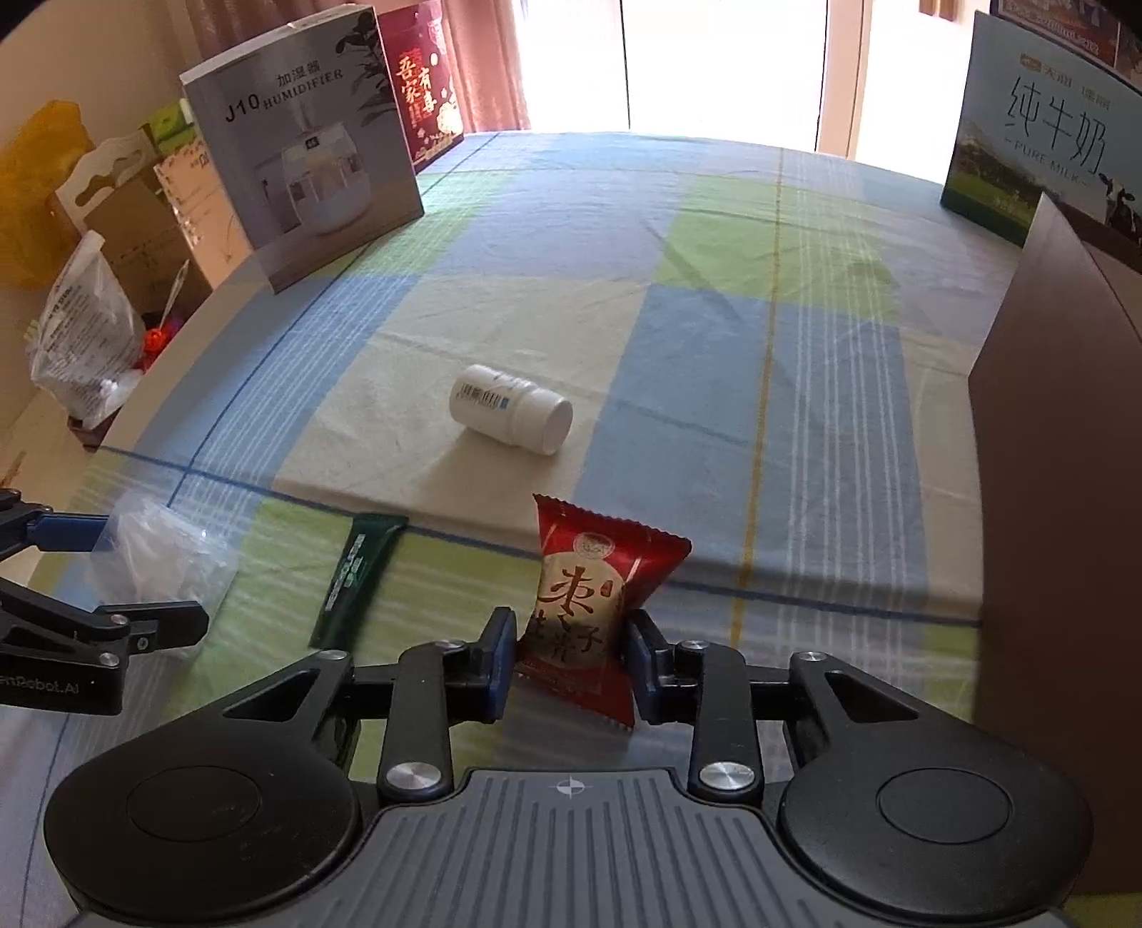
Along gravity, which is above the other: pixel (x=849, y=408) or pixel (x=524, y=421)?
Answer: pixel (x=524, y=421)
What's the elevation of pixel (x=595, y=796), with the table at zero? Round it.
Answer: about 11 cm
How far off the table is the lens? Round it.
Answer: about 17 cm
